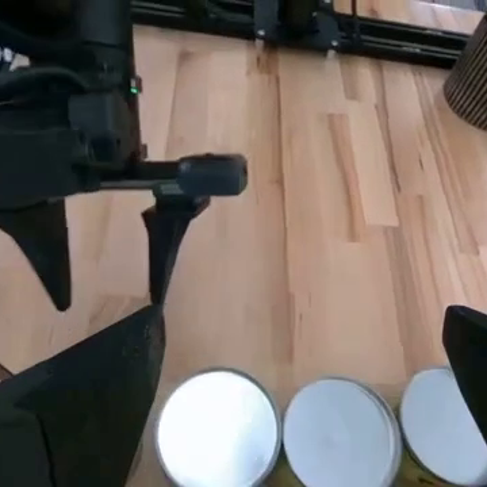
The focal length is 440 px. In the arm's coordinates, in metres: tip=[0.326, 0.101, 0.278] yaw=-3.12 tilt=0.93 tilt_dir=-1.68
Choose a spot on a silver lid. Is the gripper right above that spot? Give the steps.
Silver lid: pixel (217, 428)
Where the gripper would land: (244, 426)
Error right in the picture ≈ -0.014 m
Error up in the picture ≈ -0.001 m
Picture right, in the arm's axes = (cos(yaw), sin(yaw)) = (cos(-3.12), sin(-3.12)) = (-1.000, -0.022)
Picture up, in the arm's axes = (-sin(yaw), cos(yaw)) = (0.022, -1.000)
Move = error right × picture right + error up × picture up = -0.014 × (-1.000, -0.022) + (-0.001) × (0.022, -1.000) = (0.014, 0.001) m
New position = tip + move = (0.326, 0.101) + (0.014, 0.001) = (0.340, 0.102) m
Distance to move = √(0.014² + 0.001²) = 0.014 m
Lined up (within 0.02 m)? 0.014 < 0.02, so yes
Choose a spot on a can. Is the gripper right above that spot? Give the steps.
Can: pixel (445, 445)
Where the gripper would land: (244, 426)
Error right in the picture ≈ 0.119 m
Error up in the picture ≈ -0.007 m
Picture right, in the arm's axes = (cos(yaw), sin(yaw)) = (cos(-3.12), sin(-3.12)) = (-1.000, -0.022)
Picture up, in the arm's axes = (-sin(yaw), cos(yaw)) = (0.022, -1.000)
Move = error right × picture right + error up × picture up = 0.119 × (-1.000, -0.022) + (-0.007) × (0.022, -1.000) = (-0.119, 0.004) m
New position = tip + move = (0.326, 0.101) + (-0.119, 0.004) = (0.207, 0.105) m
Distance to move = √((-0.119)² + 0.004²) = 0.119 m
Lined up (within 0.02 m)? 0.119 ≥ 0.02, so no
